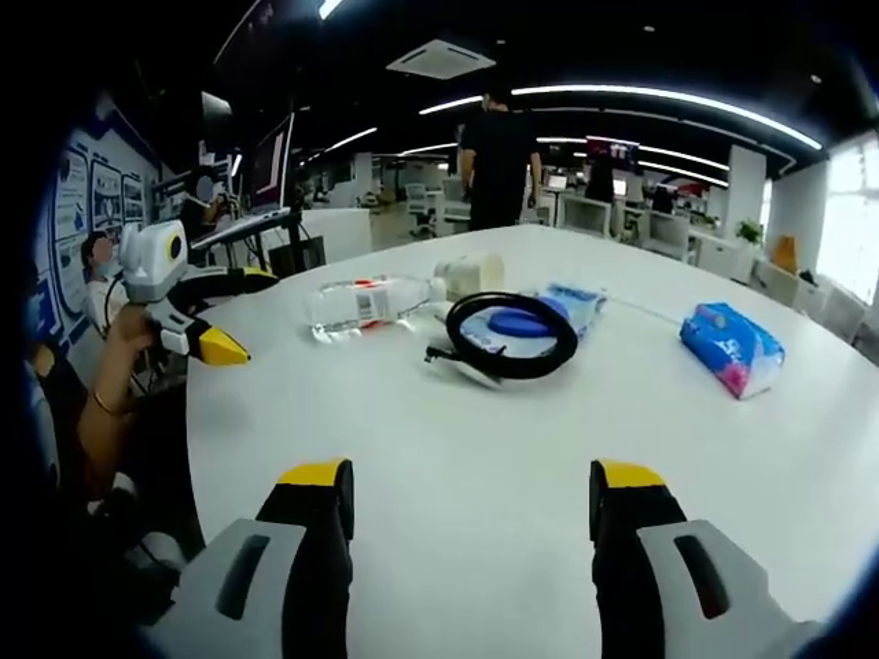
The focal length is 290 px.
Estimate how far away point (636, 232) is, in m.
2.62
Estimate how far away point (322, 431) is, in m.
0.20
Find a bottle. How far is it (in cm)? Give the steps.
Location: (361, 302)
Edges: (372, 277), (380, 322)
Span in the image = √((380 − 372)² + (322 − 277)²) = 46 px
Actual span ≈ 5.5 cm
Depth = focal length × actual span / span in the image = 290 × 5.5 / 46 = 34.7 cm
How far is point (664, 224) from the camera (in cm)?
233.3
